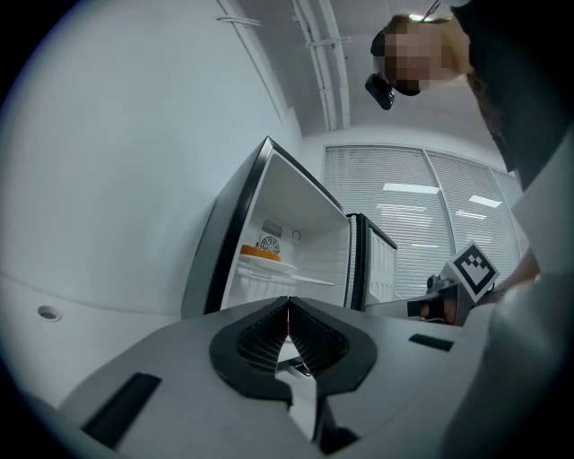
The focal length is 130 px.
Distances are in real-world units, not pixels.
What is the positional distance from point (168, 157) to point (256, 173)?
348 mm

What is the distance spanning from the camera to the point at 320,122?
1500 mm

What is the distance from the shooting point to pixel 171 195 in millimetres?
341

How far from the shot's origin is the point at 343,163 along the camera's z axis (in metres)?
1.221

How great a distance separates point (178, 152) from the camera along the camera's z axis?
1.117ft

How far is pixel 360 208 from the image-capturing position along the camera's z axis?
1033 millimetres

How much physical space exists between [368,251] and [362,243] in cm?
3.3

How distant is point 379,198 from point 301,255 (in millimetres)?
923

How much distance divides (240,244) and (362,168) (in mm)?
1377

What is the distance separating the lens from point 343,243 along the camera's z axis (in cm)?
46.5

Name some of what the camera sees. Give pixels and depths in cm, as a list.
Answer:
- shelf (309, 281): 34.5 cm

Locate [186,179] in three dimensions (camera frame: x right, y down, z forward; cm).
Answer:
(-33.8, -17.2, 38.3)

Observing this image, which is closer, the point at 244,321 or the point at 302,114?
the point at 244,321

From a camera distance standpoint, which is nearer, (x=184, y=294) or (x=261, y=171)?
(x=261, y=171)

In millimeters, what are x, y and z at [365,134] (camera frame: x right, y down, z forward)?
(893, -1101, 1224)

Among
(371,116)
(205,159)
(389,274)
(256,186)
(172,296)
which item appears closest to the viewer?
(256,186)

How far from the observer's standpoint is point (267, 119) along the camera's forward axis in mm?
790

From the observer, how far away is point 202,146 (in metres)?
0.415
